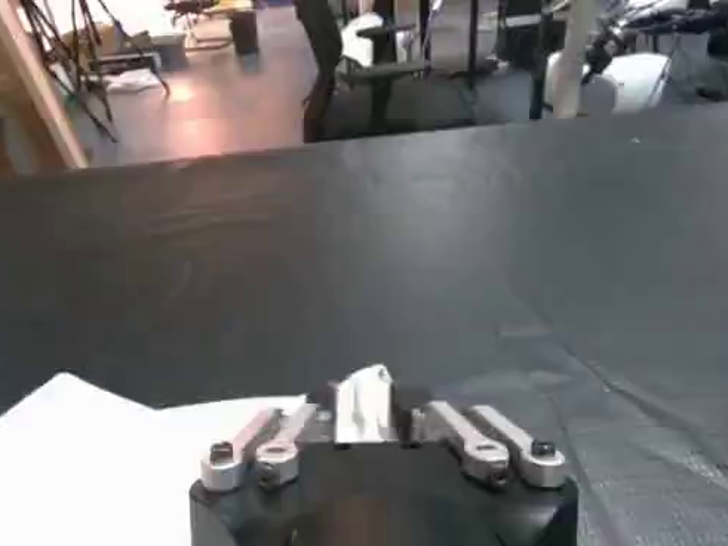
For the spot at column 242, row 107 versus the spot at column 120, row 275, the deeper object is the spot at column 242, row 107.
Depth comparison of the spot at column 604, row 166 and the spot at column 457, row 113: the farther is the spot at column 457, row 113.
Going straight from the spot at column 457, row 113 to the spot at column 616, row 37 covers 0.58 m.
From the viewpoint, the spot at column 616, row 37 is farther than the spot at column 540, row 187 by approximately 1.21 m.
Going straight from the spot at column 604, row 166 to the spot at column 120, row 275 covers 0.38 m.
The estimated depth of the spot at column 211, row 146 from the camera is 2.89 m.
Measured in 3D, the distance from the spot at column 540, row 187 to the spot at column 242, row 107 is 3.41 m.
